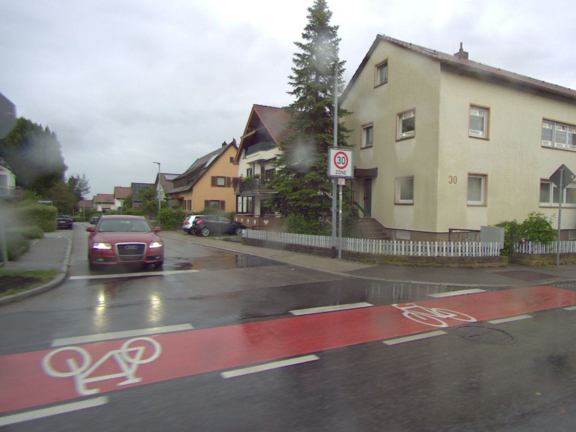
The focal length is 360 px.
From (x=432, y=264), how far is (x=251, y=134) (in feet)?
90.7

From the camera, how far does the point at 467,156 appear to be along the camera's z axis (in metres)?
14.9

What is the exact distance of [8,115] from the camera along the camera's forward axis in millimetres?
7653

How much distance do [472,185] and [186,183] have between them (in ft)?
107

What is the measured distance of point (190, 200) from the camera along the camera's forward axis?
133ft

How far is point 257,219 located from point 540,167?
57.1 feet

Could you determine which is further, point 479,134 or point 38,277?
point 479,134

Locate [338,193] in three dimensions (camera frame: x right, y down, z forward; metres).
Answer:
(2.35, -1.00, 16.82)

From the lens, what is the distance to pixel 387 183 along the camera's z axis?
16880 millimetres

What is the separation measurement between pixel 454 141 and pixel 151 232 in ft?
39.0

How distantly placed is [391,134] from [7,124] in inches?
546

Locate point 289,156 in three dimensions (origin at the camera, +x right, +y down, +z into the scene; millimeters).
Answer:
(113, -2677, 17081)

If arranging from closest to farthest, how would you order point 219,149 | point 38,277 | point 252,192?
point 38,277
point 252,192
point 219,149

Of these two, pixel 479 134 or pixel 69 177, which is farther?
pixel 69 177

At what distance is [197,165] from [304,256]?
3544 centimetres

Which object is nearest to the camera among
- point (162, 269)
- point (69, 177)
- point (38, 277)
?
point (38, 277)

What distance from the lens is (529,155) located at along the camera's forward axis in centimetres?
1661

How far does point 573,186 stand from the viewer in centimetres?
1858

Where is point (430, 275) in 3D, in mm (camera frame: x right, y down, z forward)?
(3290, 1315, 8156)

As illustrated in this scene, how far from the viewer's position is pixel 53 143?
2031 inches

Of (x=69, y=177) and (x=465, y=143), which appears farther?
(x=69, y=177)

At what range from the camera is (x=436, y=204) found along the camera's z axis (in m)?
14.3

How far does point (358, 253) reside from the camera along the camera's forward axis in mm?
10803
